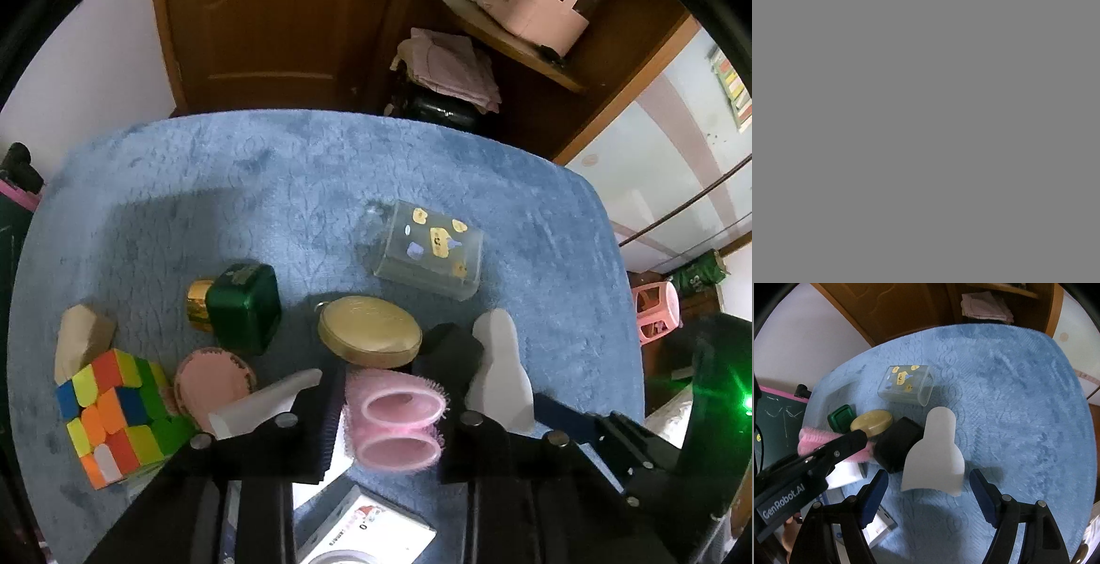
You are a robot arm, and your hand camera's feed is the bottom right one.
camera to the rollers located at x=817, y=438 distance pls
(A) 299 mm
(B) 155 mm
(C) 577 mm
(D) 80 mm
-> D
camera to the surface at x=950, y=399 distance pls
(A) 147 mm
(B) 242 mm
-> A
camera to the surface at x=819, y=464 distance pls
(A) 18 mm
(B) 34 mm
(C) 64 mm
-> C
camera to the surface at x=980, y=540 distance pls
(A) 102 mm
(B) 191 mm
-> A
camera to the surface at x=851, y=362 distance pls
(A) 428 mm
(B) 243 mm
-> B
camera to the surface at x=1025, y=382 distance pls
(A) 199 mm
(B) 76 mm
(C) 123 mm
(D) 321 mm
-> C
